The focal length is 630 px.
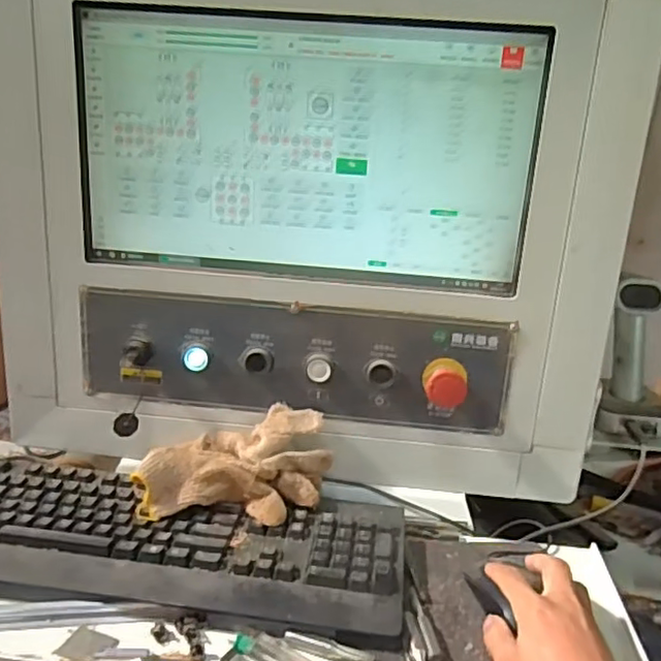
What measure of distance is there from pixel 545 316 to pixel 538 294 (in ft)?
0.076

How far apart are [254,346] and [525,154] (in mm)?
327

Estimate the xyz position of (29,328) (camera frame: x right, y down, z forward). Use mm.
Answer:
(-319, -2, 672)

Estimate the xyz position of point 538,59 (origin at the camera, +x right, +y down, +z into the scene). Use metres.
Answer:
(0.186, -0.242, 0.551)

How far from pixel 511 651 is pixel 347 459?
254 mm

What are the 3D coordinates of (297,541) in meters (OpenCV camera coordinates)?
(-0.030, 0.198, 0.599)

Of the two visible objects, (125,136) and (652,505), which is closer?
(125,136)

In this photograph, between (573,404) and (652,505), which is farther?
(652,505)

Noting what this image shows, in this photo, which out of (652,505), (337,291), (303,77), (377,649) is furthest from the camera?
(652,505)

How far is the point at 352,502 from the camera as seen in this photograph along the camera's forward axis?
2.193ft

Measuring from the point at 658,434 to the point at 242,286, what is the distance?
1.575 feet

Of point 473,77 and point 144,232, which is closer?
point 473,77

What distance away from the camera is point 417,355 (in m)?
0.649

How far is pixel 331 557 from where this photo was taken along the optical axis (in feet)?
1.888

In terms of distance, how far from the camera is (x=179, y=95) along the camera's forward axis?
59.2 centimetres

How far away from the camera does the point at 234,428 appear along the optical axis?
26.89 inches

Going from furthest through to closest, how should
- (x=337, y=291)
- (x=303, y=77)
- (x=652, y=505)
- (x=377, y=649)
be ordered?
1. (x=652, y=505)
2. (x=337, y=291)
3. (x=303, y=77)
4. (x=377, y=649)

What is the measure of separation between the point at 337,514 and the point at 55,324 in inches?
14.00

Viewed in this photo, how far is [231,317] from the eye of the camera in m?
0.655

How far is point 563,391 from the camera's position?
2.096 ft

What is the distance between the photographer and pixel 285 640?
51.6 centimetres

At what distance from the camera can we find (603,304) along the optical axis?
602 mm

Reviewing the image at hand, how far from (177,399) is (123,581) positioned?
7.71 inches
